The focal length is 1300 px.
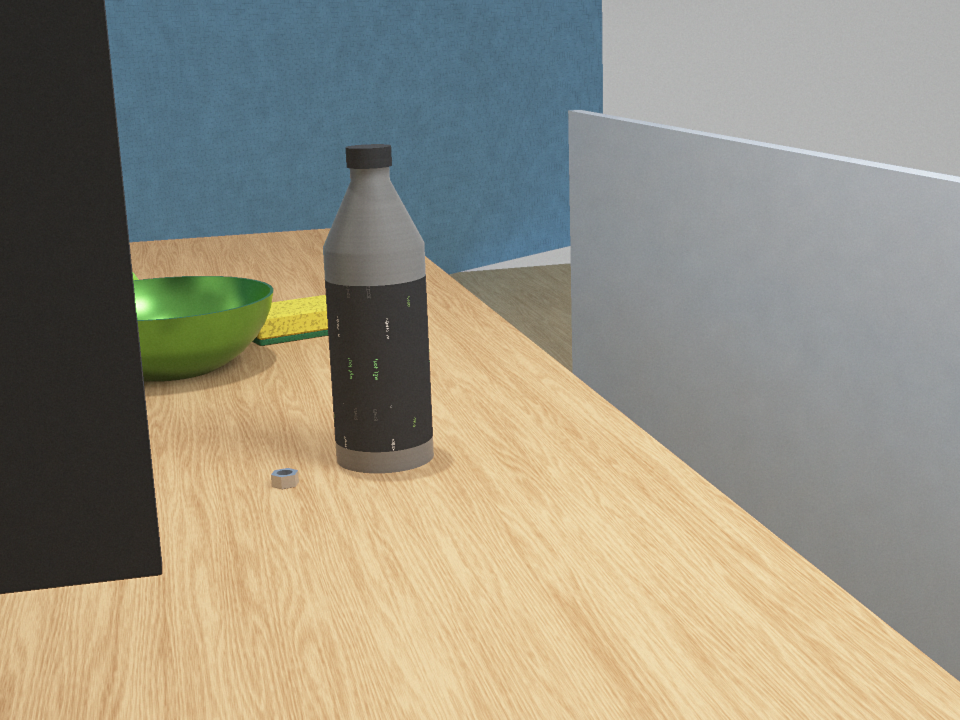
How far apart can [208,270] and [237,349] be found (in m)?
0.54

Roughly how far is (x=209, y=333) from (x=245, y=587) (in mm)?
415

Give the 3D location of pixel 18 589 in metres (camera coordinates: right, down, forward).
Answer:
(-0.183, 0.091, 0.515)

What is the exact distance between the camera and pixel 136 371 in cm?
50.5

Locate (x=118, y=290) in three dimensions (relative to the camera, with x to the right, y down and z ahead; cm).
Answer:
(-13.8, -2.6, 49.6)

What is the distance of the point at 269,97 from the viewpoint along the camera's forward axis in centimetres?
482.1

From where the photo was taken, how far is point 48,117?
475 mm

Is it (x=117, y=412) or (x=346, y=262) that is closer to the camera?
(x=117, y=412)

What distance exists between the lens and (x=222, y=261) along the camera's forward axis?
5.558 ft

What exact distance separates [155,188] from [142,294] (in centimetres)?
342.6

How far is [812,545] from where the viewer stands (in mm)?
1344

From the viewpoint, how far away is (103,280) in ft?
1.62

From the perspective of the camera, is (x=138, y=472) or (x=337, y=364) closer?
(x=138, y=472)

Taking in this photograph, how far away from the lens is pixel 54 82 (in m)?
0.47

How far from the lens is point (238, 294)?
4.004 feet

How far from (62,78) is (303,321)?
779 mm

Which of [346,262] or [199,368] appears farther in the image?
[199,368]

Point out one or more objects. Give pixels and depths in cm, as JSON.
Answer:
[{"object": "nut", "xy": [284, 478], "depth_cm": 84.8}]
